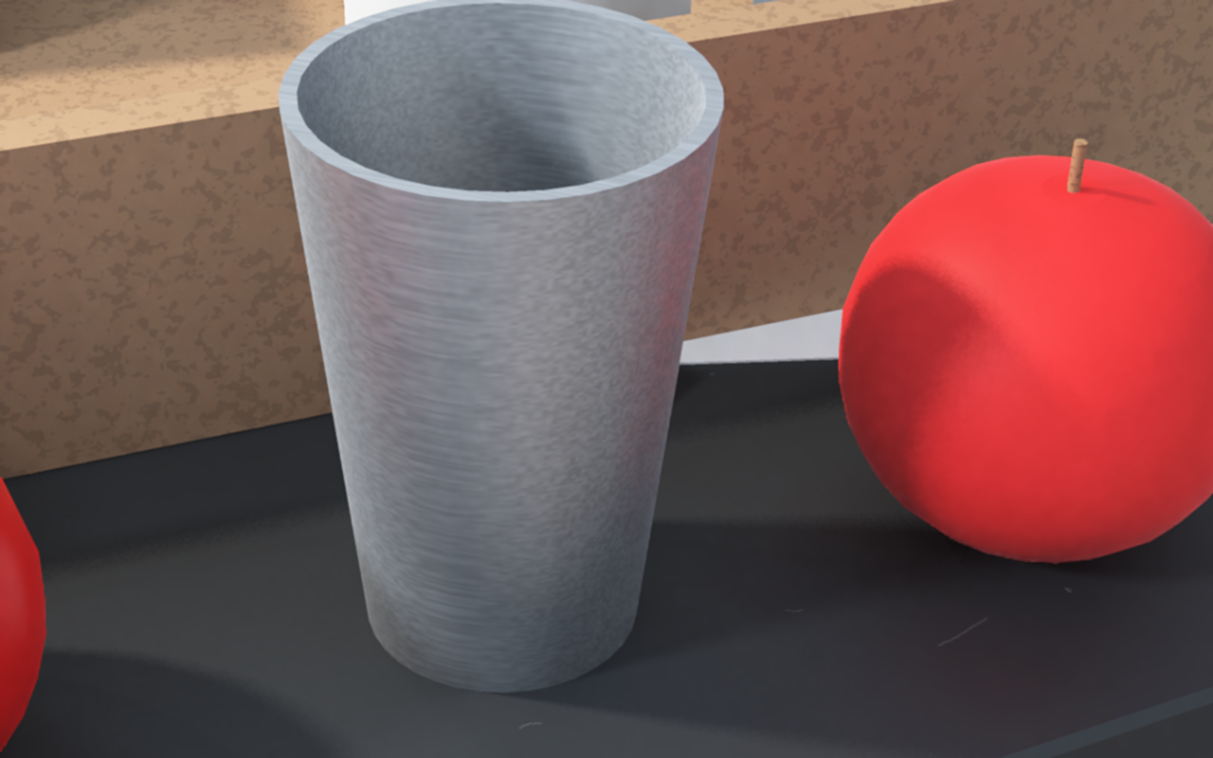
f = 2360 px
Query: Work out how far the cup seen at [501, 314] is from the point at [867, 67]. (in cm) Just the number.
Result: 16.3
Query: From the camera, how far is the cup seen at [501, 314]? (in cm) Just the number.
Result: 37.8
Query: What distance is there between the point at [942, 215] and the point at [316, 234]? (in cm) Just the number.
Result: 12.5
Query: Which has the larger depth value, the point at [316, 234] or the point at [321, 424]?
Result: point at [321, 424]
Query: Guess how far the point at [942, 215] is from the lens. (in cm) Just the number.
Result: 44.6
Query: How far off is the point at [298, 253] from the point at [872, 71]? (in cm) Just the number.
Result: 13.1
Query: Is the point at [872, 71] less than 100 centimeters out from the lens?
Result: yes
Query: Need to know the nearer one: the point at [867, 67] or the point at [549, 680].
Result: point at [549, 680]
